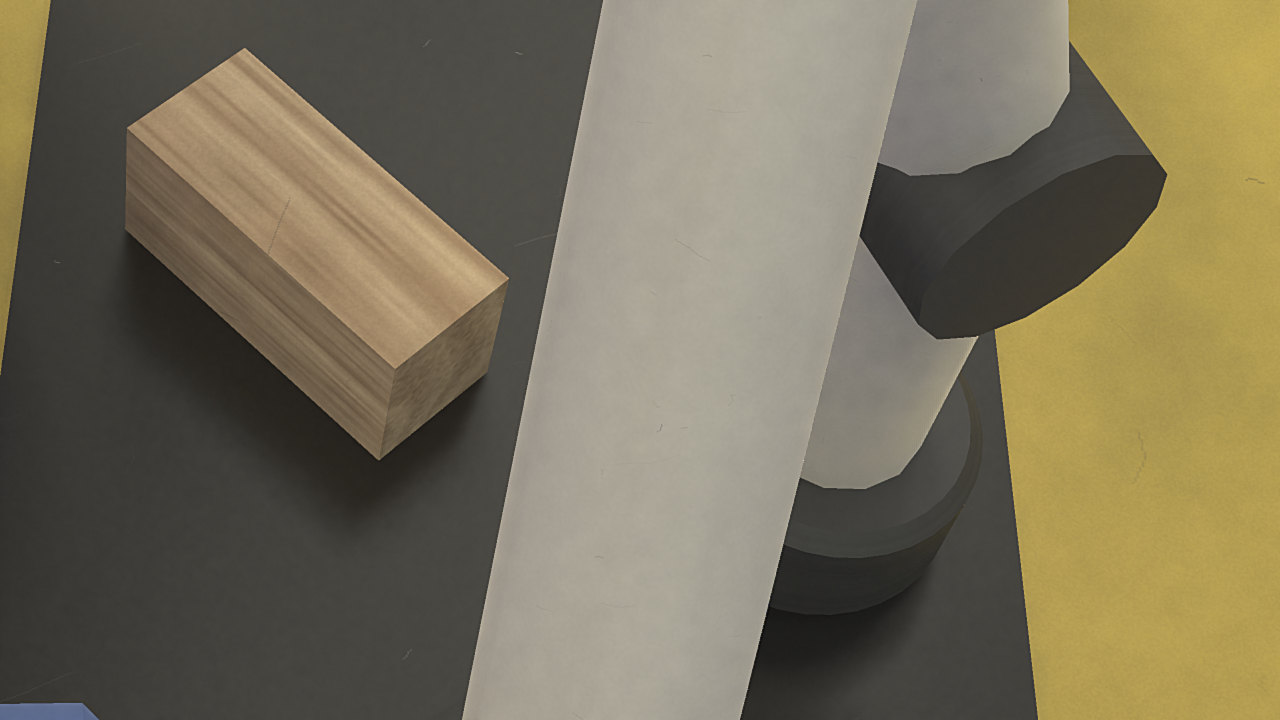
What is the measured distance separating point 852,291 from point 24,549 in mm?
189

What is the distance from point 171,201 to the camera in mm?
579

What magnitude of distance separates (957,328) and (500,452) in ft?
0.46

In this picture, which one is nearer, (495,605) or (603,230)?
(603,230)

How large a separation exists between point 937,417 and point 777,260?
9.54 inches

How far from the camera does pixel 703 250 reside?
0.34 meters

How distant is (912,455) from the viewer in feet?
1.85

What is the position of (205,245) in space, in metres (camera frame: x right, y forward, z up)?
(-0.097, 0.580, 0.026)

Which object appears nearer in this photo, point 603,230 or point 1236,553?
point 603,230

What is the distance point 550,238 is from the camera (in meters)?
0.62

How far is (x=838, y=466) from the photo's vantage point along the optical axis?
552 mm

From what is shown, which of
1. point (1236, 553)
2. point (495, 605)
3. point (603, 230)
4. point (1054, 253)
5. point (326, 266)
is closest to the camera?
point (603, 230)

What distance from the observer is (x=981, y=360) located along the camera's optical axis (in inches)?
24.73

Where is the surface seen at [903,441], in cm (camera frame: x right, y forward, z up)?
(5.6, 54.9, -1.7)

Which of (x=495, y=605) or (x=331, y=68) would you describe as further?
(x=331, y=68)

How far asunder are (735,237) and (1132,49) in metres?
0.38

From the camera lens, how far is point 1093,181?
1.513ft

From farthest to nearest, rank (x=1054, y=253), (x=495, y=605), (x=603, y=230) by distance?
1. (x=1054, y=253)
2. (x=495, y=605)
3. (x=603, y=230)

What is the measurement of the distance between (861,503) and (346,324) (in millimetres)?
117

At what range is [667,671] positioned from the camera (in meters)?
0.36

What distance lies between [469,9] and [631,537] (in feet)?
1.08

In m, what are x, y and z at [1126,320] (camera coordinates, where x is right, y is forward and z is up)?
(0.121, 0.644, 0.010)

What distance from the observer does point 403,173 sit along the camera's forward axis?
2.060ft
